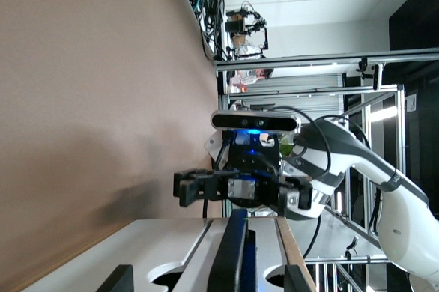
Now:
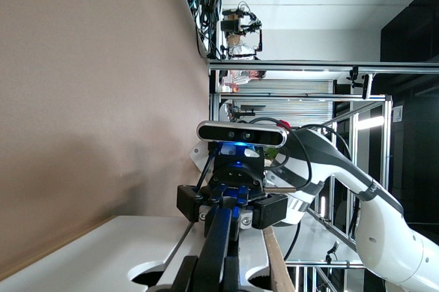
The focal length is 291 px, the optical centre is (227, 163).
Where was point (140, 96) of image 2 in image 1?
[150, 101]
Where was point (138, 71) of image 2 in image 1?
[146, 77]
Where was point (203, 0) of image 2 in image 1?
[206, 3]
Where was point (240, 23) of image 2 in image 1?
[245, 23]
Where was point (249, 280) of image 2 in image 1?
[268, 279]
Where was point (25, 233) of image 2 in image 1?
[47, 240]
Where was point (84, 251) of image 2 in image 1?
[104, 256]
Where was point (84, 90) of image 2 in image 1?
[95, 99]
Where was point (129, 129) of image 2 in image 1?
[141, 135]
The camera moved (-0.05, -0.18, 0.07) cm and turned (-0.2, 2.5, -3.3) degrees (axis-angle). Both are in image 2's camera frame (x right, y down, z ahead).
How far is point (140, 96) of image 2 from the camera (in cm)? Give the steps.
In image 1: (150, 101)
Lens distortion: small
With the camera's turn undone = (150, 101) rotated by (0.2, -2.5, 3.3) degrees = (140, 94)
Disparity in y = 94 − 96 = -2 px, too small to triangulate
Estimated depth ≈ 48.4 cm
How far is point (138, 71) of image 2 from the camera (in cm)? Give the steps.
In image 1: (146, 77)
Lens distortion: small
With the camera's turn undone = (146, 77) rotated by (0.2, -2.5, 3.3) degrees = (137, 70)
Disparity in x = 137 − 138 = -1 px, too small to triangulate
Estimated depth ≈ 46.9 cm
